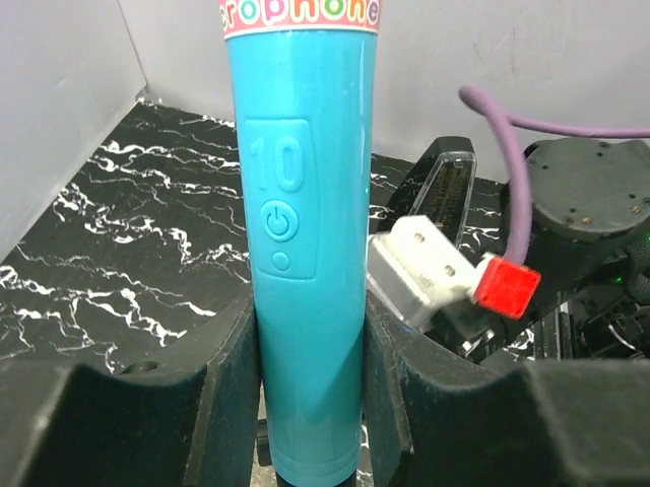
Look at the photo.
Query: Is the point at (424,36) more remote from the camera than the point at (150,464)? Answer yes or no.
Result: Yes.
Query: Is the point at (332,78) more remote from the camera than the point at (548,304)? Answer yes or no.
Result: No.
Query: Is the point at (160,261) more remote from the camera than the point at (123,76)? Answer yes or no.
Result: No.
